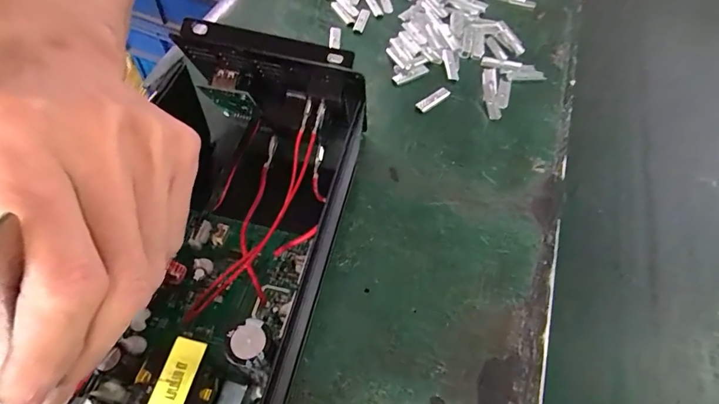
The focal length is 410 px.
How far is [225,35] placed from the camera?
0.647 feet

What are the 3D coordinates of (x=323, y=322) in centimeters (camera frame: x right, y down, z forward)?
(-1.8, 6.1, 20.9)

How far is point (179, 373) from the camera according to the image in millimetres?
156

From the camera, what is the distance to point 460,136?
0.286 metres

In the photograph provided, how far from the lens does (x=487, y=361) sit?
0.203 meters

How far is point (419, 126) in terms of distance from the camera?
0.288m

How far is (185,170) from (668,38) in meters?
1.031

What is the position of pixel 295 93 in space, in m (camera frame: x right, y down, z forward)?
(-0.035, -0.059, 0.223)

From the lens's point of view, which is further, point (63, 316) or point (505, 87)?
point (505, 87)

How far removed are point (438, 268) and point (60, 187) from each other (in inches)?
6.97

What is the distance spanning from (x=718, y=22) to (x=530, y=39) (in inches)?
27.30

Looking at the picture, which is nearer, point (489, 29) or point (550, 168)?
point (550, 168)

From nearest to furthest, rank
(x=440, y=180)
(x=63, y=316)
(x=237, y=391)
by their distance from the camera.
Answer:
(x=63, y=316)
(x=237, y=391)
(x=440, y=180)

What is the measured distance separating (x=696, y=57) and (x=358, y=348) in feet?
3.193

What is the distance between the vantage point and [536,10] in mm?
376

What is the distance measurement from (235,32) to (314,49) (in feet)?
0.130

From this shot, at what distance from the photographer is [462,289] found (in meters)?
0.223

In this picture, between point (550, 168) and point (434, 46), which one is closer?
point (550, 168)

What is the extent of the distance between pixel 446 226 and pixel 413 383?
8.9 cm

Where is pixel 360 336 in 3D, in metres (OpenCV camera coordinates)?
(0.000, 0.067, 0.207)

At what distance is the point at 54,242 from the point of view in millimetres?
106

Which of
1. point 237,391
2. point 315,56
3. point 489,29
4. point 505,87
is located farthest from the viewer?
point 489,29

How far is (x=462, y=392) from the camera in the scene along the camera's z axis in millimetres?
195
